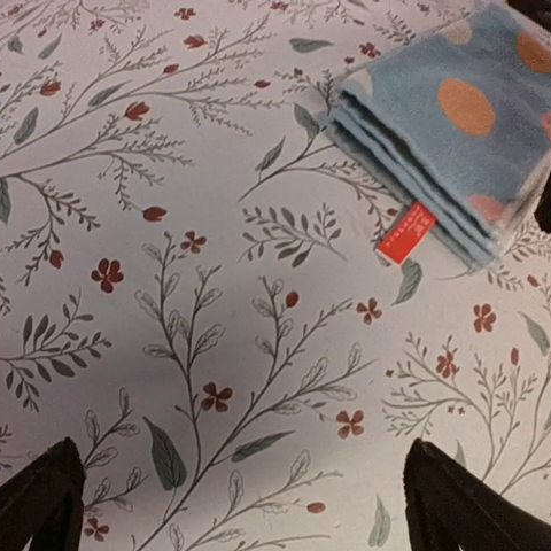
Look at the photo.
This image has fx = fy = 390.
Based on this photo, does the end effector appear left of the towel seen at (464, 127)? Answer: yes
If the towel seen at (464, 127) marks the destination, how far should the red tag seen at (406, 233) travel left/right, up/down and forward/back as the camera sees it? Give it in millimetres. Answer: right by 52 mm, up by 69 mm, forward by 13 mm
